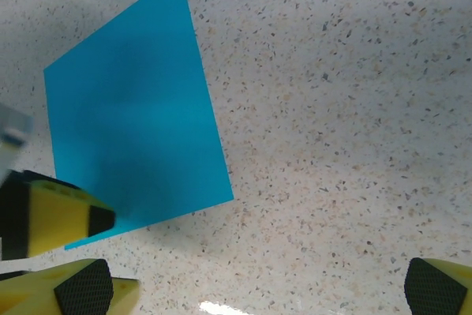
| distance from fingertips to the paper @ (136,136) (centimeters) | 20 |
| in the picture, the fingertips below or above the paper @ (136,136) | below |
